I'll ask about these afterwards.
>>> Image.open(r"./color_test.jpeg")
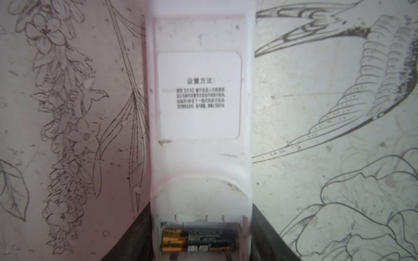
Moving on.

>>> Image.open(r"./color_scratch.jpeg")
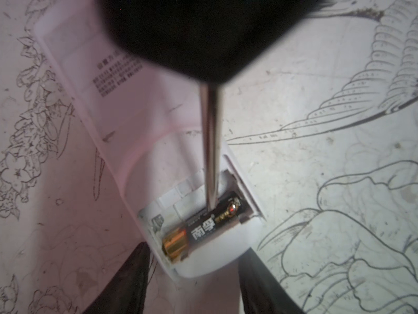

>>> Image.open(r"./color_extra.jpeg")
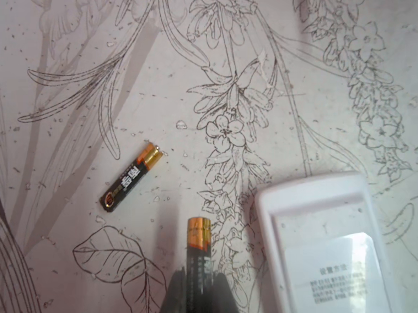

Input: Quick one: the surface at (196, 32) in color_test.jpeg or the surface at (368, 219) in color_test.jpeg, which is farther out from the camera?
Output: The surface at (368, 219) in color_test.jpeg
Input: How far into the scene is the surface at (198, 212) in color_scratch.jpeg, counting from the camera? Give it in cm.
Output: 9.0 centimeters
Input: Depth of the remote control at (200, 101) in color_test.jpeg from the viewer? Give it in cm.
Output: 7.6 centimeters
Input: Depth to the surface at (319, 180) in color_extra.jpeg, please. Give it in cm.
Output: 12.1 centimeters
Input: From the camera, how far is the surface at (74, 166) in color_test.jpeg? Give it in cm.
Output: 9.5 centimeters
